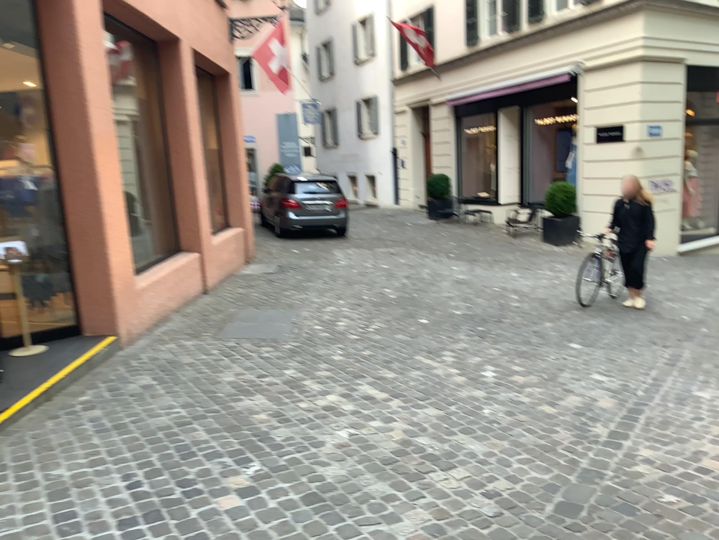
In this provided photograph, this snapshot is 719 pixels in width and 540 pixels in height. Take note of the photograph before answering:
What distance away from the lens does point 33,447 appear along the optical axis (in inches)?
119

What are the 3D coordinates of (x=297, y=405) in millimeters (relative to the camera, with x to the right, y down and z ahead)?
(-349, 843, 3725)

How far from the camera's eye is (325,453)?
3.04 m

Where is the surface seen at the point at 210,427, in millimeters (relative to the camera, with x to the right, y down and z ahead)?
(-801, 881, 3334)

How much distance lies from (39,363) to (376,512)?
9.46ft

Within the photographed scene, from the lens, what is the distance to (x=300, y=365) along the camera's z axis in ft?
15.0

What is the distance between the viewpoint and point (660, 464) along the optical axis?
3.00 metres

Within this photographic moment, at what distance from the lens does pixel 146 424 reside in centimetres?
335

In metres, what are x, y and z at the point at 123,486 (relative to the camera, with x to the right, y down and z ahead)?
(-1.02, 0.96, 2.65)

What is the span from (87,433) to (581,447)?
267cm

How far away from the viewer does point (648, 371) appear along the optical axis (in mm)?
4609

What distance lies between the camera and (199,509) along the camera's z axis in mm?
2475

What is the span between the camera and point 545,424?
11.5 feet

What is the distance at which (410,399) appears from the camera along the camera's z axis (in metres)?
3.88

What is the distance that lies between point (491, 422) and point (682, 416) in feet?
3.95
